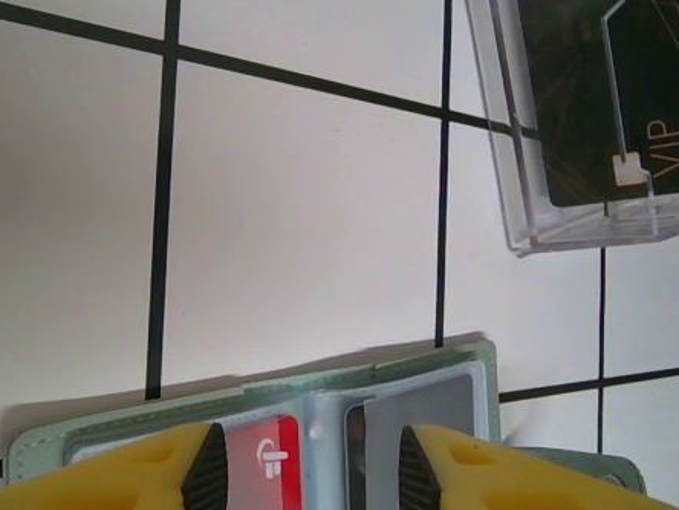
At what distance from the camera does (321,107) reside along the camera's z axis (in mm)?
178

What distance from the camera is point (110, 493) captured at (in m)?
0.070

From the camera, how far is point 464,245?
0.216 meters

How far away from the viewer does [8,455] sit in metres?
0.127

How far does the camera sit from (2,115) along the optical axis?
127 mm

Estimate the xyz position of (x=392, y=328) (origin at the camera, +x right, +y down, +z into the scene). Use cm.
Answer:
(1.7, 2.3, 19.6)

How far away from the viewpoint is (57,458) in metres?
0.132

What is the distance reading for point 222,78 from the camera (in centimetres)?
15.9

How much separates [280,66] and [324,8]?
0.025 metres

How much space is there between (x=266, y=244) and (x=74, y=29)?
72mm

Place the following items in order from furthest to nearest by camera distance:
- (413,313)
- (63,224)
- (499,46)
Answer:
(499,46) > (413,313) > (63,224)

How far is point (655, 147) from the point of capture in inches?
8.53

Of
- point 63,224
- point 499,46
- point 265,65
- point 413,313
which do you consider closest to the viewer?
point 63,224

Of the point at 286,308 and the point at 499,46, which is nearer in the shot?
the point at 286,308

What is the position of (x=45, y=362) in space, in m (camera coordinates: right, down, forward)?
(-0.067, 0.024, 0.133)

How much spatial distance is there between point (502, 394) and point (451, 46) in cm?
12.7

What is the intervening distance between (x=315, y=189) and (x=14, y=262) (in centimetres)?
8.3

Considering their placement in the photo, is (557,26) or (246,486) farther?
(557,26)

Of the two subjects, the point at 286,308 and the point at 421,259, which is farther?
the point at 421,259

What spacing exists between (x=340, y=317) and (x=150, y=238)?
63mm

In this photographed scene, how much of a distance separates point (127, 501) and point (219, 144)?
0.107 meters

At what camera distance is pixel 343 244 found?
0.603 ft

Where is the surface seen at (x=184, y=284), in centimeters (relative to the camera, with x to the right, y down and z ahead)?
(-4.0, 0.7, 15.3)
